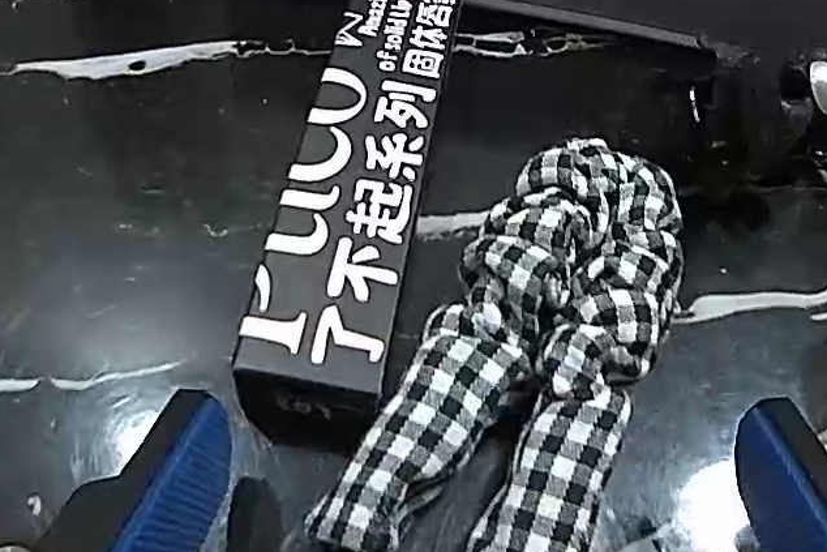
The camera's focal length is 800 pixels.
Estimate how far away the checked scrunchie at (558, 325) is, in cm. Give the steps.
Real size ≈ 3.7 cm
Edge pixels: (419, 339), (618, 454)
Size in the image = √((618 − 419)² + (454 − 339)²) = 230 px
Distance = focal length × real size ÷ size in the image = 800 × 3.7 ÷ 230 = 12.9 cm
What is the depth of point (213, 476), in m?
0.11
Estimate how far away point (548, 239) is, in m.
0.14
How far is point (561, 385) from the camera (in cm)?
12.2
